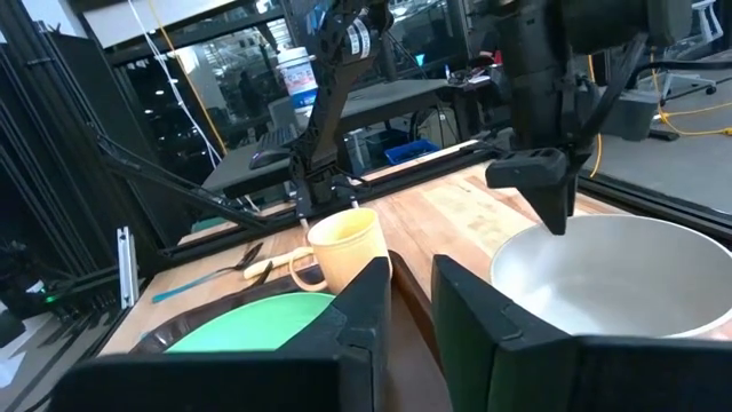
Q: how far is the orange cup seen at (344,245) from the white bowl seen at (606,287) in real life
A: 0.264 m
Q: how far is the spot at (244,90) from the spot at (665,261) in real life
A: 3.780 m
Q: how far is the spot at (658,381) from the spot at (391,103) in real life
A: 1.116 m
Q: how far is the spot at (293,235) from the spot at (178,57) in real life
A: 3.419 m
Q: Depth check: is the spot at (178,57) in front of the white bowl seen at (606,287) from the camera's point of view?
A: No
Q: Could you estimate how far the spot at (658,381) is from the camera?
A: 0.035 m
